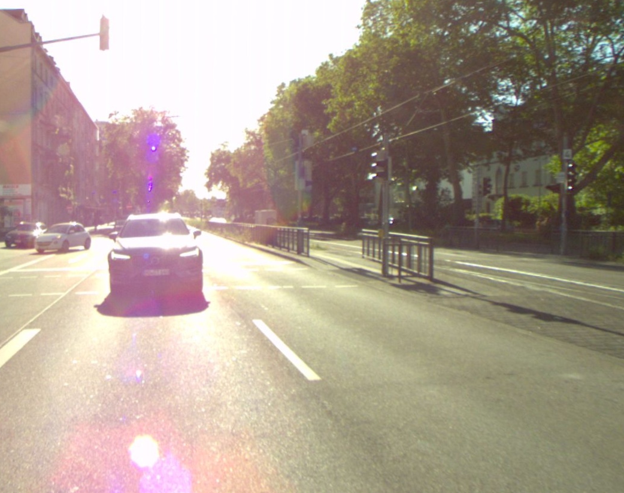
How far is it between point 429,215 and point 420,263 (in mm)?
40907

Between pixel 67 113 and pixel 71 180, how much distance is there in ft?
27.0

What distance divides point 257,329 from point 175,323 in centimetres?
136

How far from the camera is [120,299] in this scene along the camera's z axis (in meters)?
10.5

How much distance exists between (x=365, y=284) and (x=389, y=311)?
11.7 feet

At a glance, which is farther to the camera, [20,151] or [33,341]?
[20,151]

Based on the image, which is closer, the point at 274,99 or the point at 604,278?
the point at 604,278

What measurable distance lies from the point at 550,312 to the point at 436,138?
3661cm

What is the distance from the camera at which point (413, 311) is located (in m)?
10.0

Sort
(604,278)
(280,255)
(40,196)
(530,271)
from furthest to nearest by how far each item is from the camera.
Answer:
(40,196), (280,255), (530,271), (604,278)

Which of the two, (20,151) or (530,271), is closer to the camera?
(530,271)

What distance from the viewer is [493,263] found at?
20.0 m

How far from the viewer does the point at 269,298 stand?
1103cm

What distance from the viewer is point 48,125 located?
49.1 m

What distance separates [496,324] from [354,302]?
2.63m

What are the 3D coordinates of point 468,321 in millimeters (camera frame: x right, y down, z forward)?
(2094, 1098, 9185)

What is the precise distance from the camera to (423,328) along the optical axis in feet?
28.0

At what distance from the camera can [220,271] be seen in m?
16.2

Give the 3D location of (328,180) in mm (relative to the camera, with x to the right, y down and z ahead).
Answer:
(1123, -8367, 72616)

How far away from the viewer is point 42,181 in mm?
47447

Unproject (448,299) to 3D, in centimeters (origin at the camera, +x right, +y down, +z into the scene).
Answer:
(228, 98, 1139)

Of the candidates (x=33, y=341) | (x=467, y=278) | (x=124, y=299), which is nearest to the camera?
(x=33, y=341)

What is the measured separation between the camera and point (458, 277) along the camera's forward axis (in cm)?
1510
